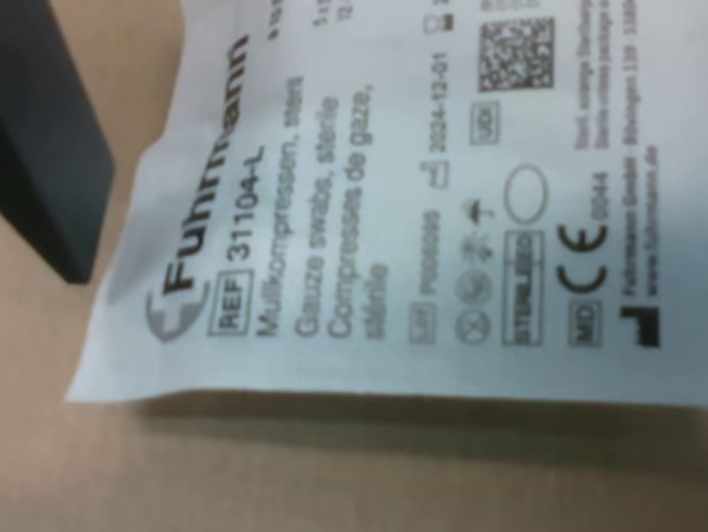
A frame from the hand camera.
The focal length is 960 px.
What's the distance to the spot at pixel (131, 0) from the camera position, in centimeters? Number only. 16.3
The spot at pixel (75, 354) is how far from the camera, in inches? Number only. 5.4
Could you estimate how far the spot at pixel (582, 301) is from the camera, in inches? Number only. 3.9
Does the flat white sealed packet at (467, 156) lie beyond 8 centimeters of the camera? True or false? true
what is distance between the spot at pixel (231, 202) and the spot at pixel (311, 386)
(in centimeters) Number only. 2.6
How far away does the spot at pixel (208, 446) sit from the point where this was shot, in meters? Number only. 0.129
